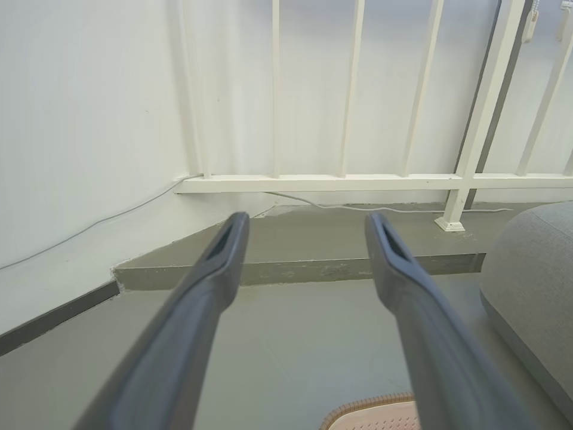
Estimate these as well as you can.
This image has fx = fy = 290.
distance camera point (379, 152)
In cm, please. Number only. 98.6
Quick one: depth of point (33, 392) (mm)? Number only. 528
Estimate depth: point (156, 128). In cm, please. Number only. 67.7
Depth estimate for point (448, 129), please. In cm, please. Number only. 98.3
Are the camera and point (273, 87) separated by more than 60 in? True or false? False.
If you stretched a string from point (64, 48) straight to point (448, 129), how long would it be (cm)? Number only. 107.3
